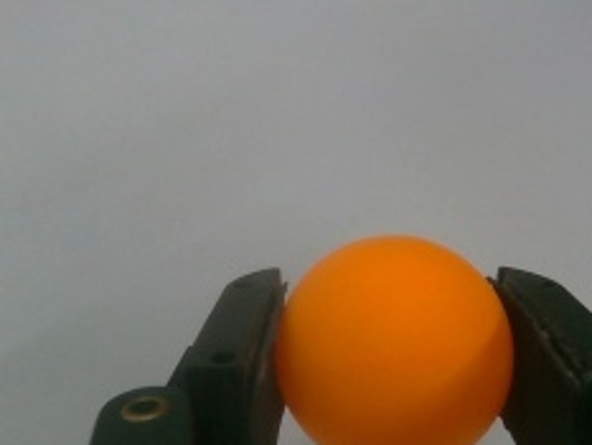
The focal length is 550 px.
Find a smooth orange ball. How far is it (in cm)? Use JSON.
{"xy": [392, 344], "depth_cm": 6.8}
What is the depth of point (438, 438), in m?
0.073
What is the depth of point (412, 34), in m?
0.285
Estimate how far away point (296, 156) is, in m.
0.216
